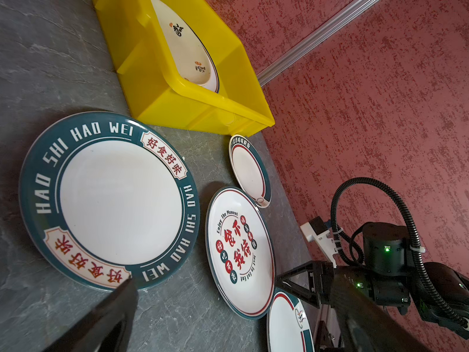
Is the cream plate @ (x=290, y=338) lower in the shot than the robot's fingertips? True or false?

True.

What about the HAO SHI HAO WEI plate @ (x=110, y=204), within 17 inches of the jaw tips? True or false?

True.

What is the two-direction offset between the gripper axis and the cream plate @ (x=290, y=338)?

The in-plane displacement between the gripper axis and the cream plate @ (x=290, y=338) amounts to 4.2 inches right and 13.7 inches down.

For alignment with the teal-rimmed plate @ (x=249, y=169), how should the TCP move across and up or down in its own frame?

In gripper coordinates, pointing the fingers straight at the teal-rimmed plate @ (x=249, y=169) calls for a shift of 1.5 inches right and 5.2 inches down.

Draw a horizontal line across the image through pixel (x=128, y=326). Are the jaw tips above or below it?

The jaw tips appear above pixel (x=128, y=326) in the image.

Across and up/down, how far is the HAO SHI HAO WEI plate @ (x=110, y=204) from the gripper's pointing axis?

In the tool frame, pointing the fingers straight at the HAO SHI HAO WEI plate @ (x=110, y=204) calls for a shift of 5.0 inches left and 1.1 inches down.

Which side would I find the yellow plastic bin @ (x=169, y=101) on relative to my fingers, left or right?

To reach the yellow plastic bin, the hand has to go left.

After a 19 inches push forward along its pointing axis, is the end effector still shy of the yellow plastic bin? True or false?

False.

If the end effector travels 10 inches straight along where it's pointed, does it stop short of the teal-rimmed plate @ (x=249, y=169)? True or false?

True.

